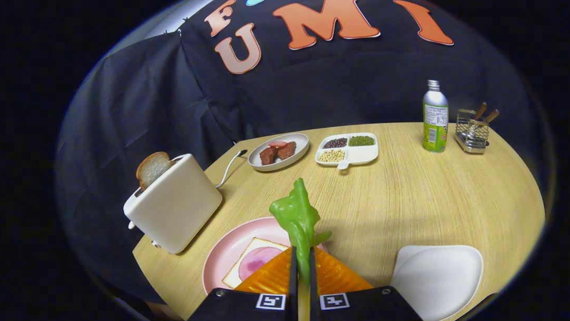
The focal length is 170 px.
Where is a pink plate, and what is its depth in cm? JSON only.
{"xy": [226, 251], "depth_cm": 24.9}
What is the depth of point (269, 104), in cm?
77.6
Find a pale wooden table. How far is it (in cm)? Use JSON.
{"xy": [409, 204], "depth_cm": 24.9}
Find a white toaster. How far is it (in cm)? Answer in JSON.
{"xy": [176, 206], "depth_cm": 28.3}
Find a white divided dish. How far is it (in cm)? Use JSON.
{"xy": [365, 153], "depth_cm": 38.8}
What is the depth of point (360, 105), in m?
0.59
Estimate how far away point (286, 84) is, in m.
0.65
